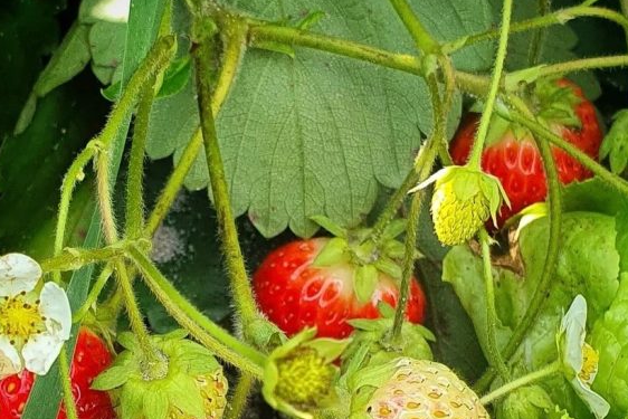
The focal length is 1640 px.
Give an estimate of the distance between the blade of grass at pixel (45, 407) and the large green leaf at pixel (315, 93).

10.0cm.

